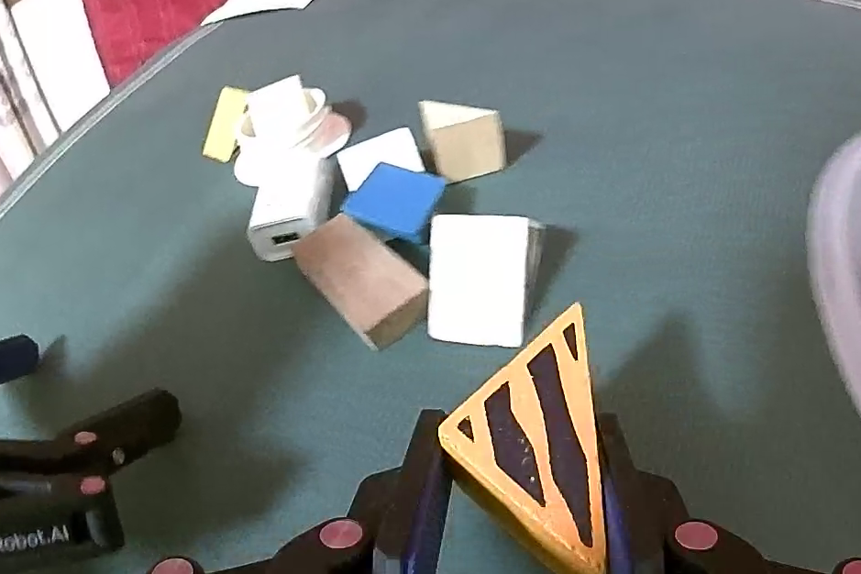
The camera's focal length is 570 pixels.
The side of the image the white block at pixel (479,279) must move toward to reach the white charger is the left.
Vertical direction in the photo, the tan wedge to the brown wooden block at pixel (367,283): down.
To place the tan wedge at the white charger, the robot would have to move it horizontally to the left in the image.
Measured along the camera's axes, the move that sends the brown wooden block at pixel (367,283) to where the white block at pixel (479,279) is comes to 0.039 metres right, 0.002 metres up and 0.004 metres back.
